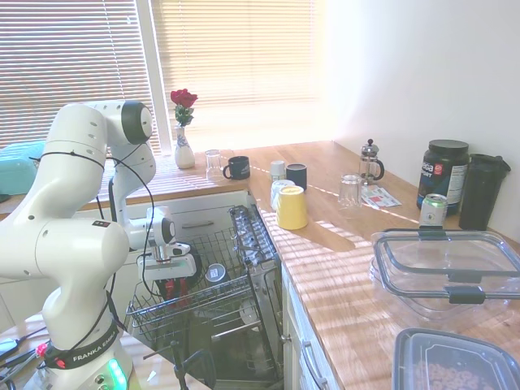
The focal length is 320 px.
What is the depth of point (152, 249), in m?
1.089
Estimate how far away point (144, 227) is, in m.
0.988
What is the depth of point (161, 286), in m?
1.122
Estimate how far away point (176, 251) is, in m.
1.088
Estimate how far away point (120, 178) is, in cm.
89.6
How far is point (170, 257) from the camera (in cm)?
110.6
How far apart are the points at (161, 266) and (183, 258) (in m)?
0.086
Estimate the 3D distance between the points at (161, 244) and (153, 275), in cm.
16.9
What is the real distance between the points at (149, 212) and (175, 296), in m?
0.308
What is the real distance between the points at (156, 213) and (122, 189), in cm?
17.4
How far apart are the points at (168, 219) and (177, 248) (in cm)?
12.3
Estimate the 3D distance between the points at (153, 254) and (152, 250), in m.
0.014
